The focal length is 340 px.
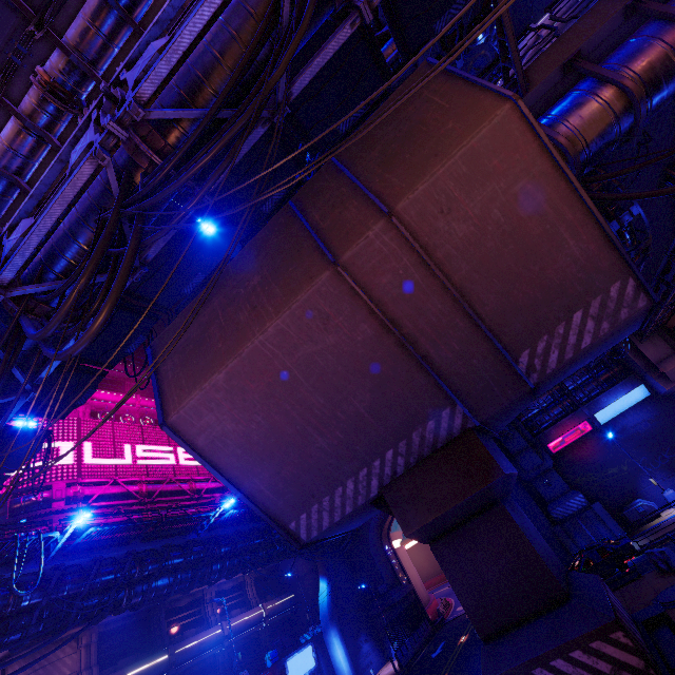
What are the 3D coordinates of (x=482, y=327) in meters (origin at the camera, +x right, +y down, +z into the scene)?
(3.04, -0.21, 7.08)

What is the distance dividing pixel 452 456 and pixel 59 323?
28.9 ft

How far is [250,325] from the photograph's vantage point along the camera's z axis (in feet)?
25.5

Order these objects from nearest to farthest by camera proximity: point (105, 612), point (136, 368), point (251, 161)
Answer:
point (251, 161), point (105, 612), point (136, 368)

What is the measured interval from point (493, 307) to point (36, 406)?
2072 centimetres

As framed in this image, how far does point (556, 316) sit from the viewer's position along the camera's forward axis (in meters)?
6.99

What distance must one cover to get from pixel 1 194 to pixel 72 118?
2.80 m

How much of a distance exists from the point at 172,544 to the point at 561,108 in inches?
972

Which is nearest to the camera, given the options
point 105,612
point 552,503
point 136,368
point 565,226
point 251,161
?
point 565,226

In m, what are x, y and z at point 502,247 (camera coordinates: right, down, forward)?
(3.26, -1.78, 6.67)

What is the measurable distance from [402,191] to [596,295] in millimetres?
4451

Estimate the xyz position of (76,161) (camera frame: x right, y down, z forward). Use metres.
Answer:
(-5.48, -3.69, 7.09)

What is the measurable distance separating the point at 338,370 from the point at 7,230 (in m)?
9.09

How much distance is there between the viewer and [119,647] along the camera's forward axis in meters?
24.1

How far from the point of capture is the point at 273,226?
8.48m

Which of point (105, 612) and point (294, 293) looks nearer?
point (294, 293)

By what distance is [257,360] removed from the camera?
25.1ft

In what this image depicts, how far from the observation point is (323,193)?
7.88 metres

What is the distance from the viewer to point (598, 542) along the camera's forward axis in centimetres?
2062

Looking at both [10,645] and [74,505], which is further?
[74,505]

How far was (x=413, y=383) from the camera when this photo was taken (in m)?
7.59

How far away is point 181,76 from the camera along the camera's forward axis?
6691 mm

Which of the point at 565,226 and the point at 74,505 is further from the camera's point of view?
the point at 74,505
